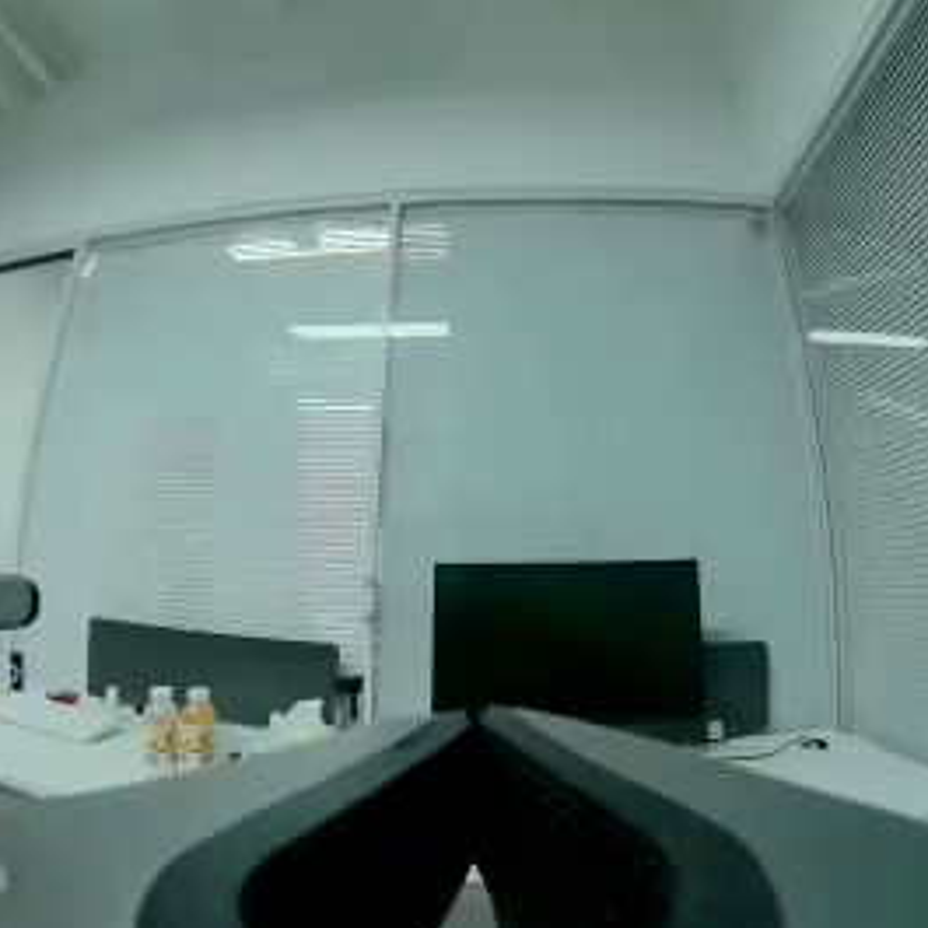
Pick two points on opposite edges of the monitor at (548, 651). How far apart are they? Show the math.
Physical size ~ 60.8 cm
Edge pixels: (435, 651), (702, 651)
Size in pixels = 702 - 435 = 267 px
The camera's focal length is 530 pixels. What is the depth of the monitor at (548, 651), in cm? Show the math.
Depth = focal length * physical size / size in pixels = 530 * 60.8 / 267 = 120.7 cm
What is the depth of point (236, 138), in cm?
171.4
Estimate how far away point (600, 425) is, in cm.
143.2
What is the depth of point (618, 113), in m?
1.64
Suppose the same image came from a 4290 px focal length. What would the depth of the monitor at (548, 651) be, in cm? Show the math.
Depth = focal length * physical size / size in pixels = 4290 * 60.8 / 267 = 976.9 cm
